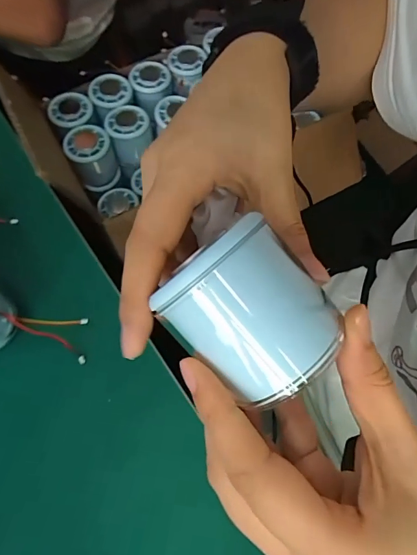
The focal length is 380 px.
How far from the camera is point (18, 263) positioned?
33.5cm

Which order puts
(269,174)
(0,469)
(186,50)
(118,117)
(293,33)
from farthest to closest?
(186,50) → (118,117) → (0,469) → (293,33) → (269,174)

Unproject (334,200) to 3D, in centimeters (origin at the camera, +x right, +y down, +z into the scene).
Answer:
(18.5, -11.4, 55.4)

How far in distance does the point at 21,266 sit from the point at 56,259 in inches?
1.15

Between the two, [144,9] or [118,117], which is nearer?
[118,117]

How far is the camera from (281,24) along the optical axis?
188 mm

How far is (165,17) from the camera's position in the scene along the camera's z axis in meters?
1.464

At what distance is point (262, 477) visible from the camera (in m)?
0.120

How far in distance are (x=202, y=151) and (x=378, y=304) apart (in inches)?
9.58

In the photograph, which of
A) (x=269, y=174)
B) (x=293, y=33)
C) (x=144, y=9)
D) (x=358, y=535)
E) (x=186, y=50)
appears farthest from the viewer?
(x=144, y=9)

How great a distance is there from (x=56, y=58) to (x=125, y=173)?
244 millimetres

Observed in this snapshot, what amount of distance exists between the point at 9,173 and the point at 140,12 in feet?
4.484

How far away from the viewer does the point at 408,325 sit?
0.814 feet

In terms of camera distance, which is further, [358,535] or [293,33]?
[293,33]

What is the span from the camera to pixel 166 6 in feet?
4.642

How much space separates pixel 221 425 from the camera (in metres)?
0.132

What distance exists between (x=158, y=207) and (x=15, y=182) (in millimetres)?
258

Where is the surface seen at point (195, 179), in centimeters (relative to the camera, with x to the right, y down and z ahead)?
(-0.5, -3.9, 15.2)

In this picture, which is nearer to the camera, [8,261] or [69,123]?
[8,261]

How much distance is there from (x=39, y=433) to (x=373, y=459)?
11.80 inches

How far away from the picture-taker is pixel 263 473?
121mm

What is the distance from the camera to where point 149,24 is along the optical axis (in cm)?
144.8

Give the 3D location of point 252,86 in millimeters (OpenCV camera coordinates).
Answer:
(20, -89, 174)
